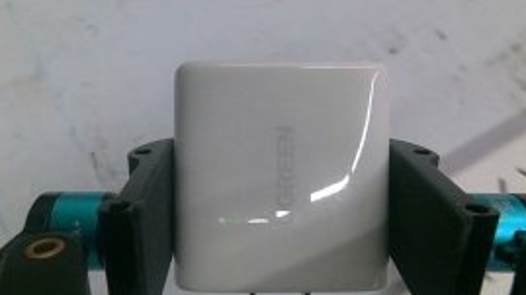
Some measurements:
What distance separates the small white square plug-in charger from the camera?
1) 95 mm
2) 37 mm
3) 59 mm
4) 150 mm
1) 95 mm
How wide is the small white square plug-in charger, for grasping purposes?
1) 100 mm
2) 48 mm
2) 48 mm
